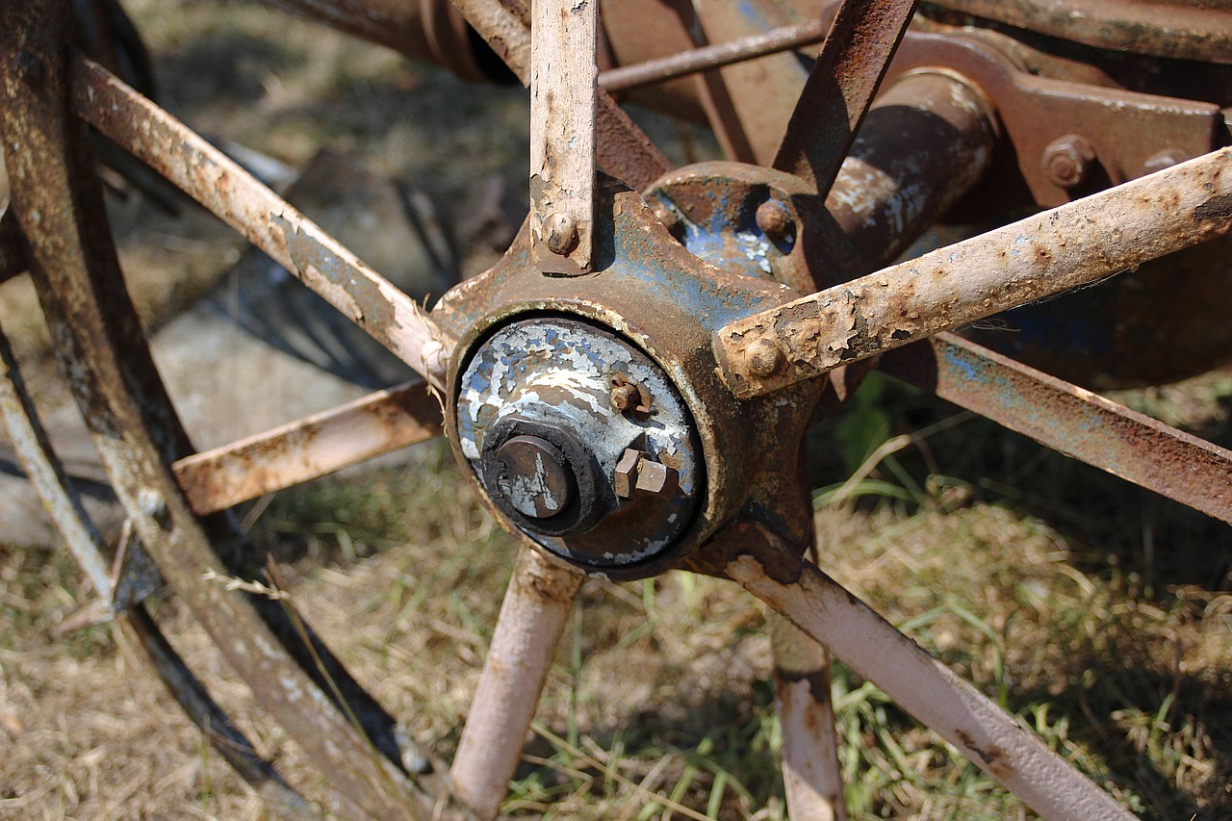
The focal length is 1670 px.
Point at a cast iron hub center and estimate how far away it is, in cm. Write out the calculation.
Location: (580, 440)
Opposite edges: (487, 339), (674, 541)
Span in the image = √((674 - 487)² + (541 - 339)²) = 275 px
True span ≈ 12.7 cm
Depth = focal length · true span / span in the image = 1670 · 12.7 / 275 = 77.1 cm
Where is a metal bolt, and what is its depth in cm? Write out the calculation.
Location: (536, 477)
Opposite edges: (511, 439), (558, 512)
Span in the image = √((558 - 511)² + (512 - 439)²) = 87 px
True span ≈ 4.0 cm
Depth = focal length · true span / span in the image = 1670 · 4.0 / 87 = 76.8 cm
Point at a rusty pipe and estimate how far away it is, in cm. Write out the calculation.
Location: (911, 163)
Opposite edges: (853, 244), (968, 84)
Span in the image = √((968 - 853)² + (244 - 84)²) = 197 px
True span ≈ 10.9 cm
Depth = focal length · true span / span in the image = 1670 · 10.9 / 197 = 92.4 cm
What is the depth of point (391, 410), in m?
0.97
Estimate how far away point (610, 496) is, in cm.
77.6
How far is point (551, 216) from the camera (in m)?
0.79
